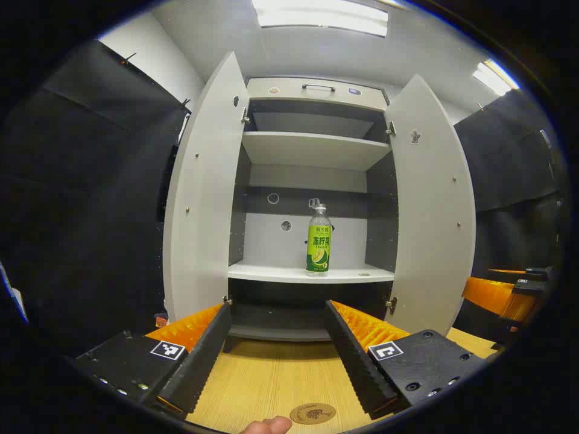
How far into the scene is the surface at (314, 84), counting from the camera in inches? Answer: 20.2
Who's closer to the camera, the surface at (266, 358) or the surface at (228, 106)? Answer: surface at (228, 106)
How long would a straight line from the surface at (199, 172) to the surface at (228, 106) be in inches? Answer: 8.6
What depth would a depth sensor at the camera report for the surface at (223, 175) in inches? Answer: 14.9
